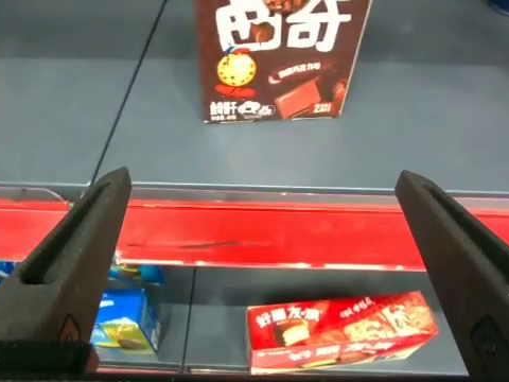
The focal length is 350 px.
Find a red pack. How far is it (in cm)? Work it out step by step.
Position in the image: (344, 334)
Edge pixels: (249, 341), (435, 323)
Size in pixels = sqrt((435 - 249)^2 + (341 - 323)^2) = 187 px
Physical size: about 25.0 cm
Distance from the camera = focal length * physical size / size in pixels = 350 * 25.0 / 187 = 46.8 cm
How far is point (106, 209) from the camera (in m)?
0.10
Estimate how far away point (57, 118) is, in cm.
24.0
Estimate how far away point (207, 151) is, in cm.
22.3
